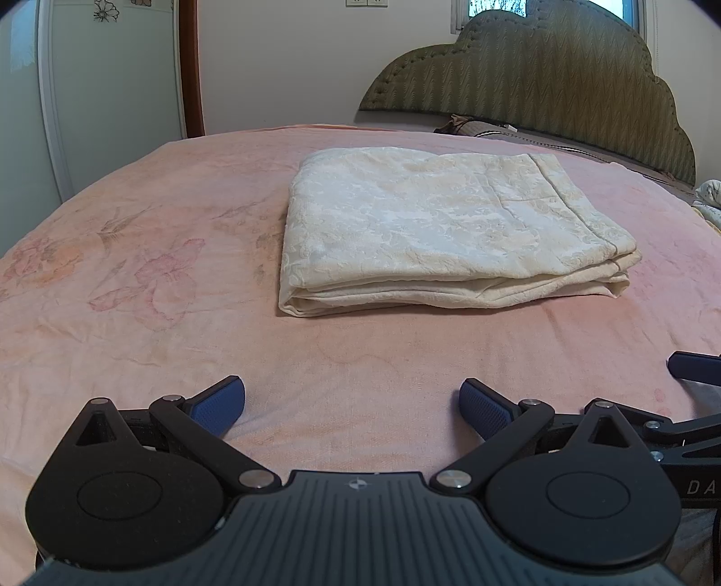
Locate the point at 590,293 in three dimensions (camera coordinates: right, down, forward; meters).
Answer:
(0.164, -0.008, 0.197)

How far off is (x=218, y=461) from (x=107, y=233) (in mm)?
285

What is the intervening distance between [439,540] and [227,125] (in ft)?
5.439

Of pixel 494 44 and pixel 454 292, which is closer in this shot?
pixel 454 292

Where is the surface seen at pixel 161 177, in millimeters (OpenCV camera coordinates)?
(-257, -165, 367)

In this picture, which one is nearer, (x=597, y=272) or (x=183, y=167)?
(x=597, y=272)

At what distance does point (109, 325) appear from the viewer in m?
0.157

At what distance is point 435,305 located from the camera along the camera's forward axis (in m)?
0.167

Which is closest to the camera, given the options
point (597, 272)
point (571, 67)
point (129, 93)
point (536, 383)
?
point (536, 383)

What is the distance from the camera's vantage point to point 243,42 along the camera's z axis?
3.514ft

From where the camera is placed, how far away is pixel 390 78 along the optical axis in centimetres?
118.0

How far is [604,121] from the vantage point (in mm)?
1143

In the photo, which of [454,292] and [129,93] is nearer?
[454,292]

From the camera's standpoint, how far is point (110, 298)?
0.176 meters

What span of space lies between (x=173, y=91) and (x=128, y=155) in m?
0.437

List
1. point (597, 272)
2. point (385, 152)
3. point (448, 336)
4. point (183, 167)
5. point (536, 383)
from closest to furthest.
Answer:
1. point (536, 383)
2. point (448, 336)
3. point (597, 272)
4. point (385, 152)
5. point (183, 167)

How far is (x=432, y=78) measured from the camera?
1.160 meters

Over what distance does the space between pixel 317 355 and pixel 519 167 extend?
0.918 feet

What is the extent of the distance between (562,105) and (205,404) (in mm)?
1726

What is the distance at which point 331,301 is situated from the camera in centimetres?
15.6

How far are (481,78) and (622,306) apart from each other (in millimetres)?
1385

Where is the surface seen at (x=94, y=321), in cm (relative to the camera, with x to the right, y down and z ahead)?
(-16.0, 1.0, 15.9)

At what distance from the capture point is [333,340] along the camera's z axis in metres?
0.151
